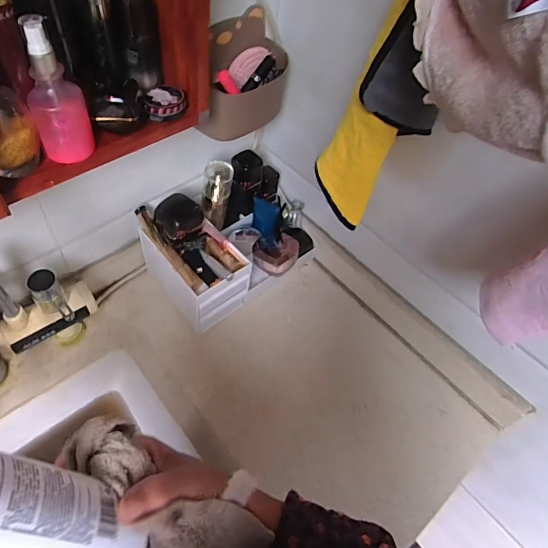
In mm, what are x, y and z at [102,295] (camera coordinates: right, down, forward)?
(-314, 37, 704)

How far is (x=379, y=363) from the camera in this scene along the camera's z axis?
71.9 cm

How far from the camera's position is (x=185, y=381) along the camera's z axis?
647 millimetres

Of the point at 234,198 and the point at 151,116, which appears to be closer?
the point at 151,116

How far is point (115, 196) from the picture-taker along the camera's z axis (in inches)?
24.75

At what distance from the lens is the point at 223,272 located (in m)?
0.62

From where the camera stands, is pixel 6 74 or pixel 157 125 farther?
pixel 157 125

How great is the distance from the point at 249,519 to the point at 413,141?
0.50 m

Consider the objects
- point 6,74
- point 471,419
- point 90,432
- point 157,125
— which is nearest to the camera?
point 90,432

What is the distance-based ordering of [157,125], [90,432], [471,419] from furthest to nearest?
[471,419]
[157,125]
[90,432]

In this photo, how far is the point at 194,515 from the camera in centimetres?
32.2

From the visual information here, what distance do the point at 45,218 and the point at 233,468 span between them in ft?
1.46

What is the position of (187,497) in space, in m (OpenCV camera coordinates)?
(-0.068, 0.166, 0.313)

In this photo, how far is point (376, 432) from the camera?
2.132 feet

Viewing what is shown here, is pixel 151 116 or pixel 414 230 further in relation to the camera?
pixel 414 230

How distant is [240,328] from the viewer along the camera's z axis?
0.71 m

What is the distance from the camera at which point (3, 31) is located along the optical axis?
323 mm

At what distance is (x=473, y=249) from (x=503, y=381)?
211 millimetres

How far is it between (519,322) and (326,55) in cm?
42.7

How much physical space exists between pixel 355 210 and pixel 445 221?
0.14 m

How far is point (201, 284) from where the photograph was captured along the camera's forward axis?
0.62 metres

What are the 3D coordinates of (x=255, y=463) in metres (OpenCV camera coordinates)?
(-0.033, 0.263, 0.594)

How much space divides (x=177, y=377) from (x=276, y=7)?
0.59 meters
